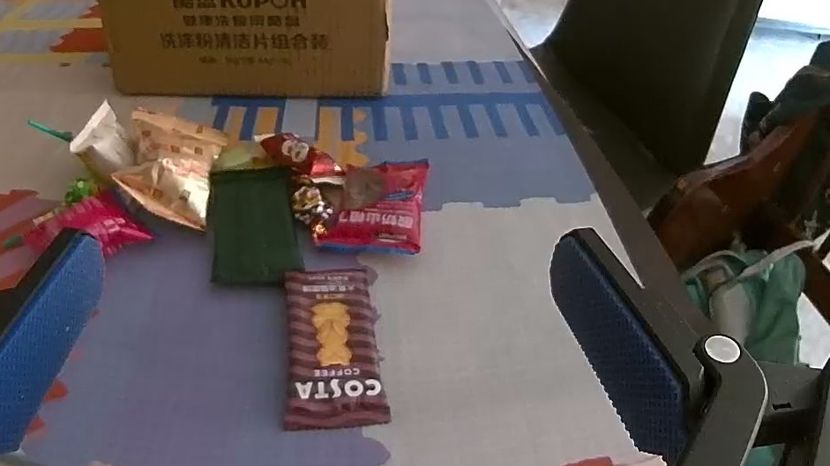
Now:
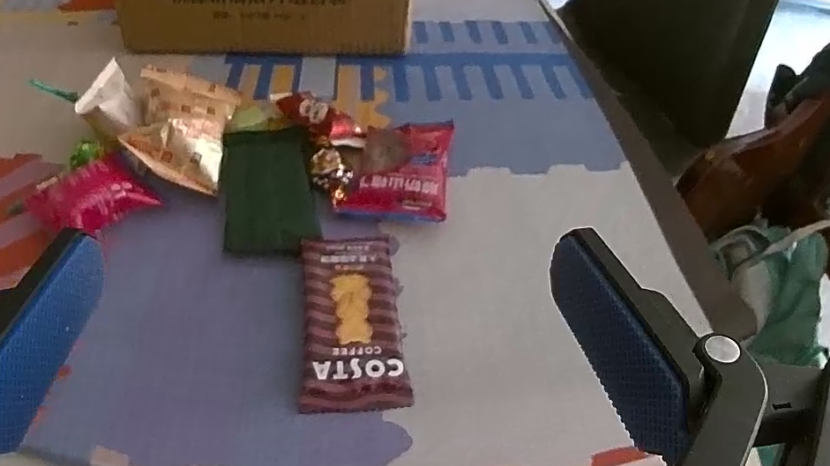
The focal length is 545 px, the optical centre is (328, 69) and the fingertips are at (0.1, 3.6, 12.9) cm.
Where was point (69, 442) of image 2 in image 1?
[65, 458]
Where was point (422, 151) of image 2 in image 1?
[398, 188]
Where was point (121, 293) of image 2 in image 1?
[115, 321]
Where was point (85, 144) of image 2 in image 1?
[79, 182]
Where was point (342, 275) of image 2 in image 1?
[323, 303]
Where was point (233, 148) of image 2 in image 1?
[220, 186]
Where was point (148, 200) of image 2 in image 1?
[140, 234]
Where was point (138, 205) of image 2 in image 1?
[131, 239]
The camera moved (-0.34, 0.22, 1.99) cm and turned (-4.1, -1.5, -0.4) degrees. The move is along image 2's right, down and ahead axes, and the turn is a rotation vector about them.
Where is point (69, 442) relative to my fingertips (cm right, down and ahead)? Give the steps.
In image 1: (65, 458)
Lens distortion: too large to triangulate
Depth by eye ≈ 17.1 cm
Right of the camera ≈ -11.0 cm
Down from the camera ≈ 15.8 cm
Offset = (right, down, depth) - fingertips = (-11.0, 15.8, 17.1) - (0.1, 3.6, 12.9) = (-11.1, 12.2, 4.2) cm
Between the fingers? no
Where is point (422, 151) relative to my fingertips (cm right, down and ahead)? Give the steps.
In image 1: (398, 188)
Lens distortion: too large to triangulate
Depth by eye ≈ 31.0 cm
Right of the camera ≈ 5.5 cm
Down from the camera ≈ 4.7 cm
Offset = (right, down, depth) - fingertips = (5.5, 4.7, 31.0) - (0.1, 3.6, 12.9) = (5.4, 1.1, 18.1) cm
Between the fingers? no
